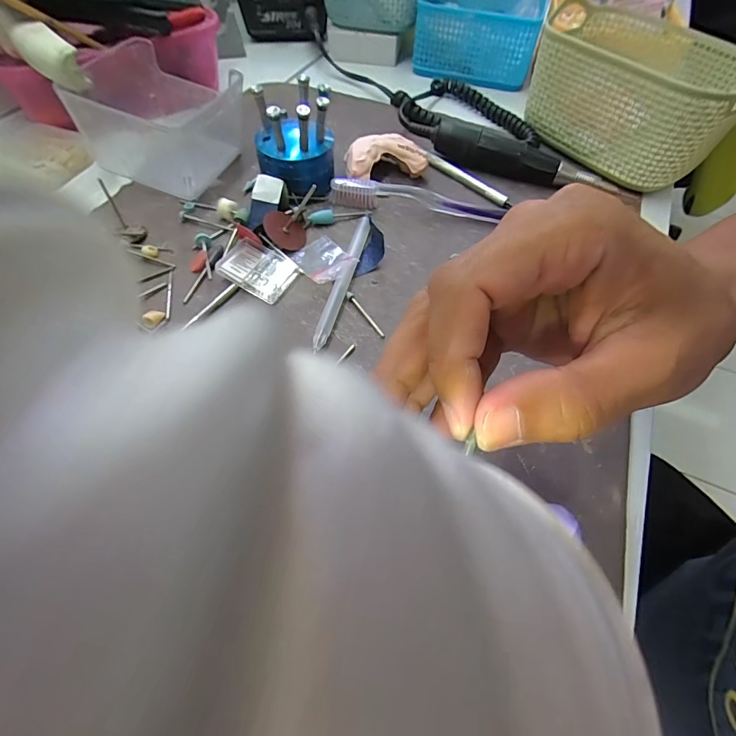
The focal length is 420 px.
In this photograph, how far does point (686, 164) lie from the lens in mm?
343

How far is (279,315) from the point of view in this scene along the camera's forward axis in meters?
0.268

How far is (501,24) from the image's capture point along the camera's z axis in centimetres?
41.4

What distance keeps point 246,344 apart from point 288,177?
14.0 centimetres

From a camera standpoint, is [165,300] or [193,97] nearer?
[165,300]

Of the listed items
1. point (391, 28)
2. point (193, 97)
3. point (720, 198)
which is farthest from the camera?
point (720, 198)

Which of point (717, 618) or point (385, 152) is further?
point (385, 152)

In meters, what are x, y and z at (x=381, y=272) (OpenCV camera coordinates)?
(0.009, -0.066, 0.293)

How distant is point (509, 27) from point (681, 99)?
20.8 centimetres

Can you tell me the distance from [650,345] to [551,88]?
0.342 metres

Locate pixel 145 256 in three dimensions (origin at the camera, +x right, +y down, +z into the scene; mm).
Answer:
(-152, -76, 288)

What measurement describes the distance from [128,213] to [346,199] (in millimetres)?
165

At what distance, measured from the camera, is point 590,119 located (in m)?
0.348

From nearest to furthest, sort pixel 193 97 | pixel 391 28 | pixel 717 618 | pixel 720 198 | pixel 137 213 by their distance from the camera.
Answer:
pixel 717 618
pixel 137 213
pixel 193 97
pixel 391 28
pixel 720 198

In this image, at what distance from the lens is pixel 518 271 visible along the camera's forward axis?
0.378 feet

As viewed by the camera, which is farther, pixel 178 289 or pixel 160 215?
pixel 160 215

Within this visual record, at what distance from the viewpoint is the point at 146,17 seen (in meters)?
0.326

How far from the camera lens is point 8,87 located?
1.084ft

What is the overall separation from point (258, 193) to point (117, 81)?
0.171 meters

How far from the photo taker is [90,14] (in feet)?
1.070

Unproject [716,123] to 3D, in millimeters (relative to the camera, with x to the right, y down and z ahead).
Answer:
(256, -179, 310)

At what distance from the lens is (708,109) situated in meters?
0.297

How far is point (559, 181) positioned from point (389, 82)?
25.8 cm
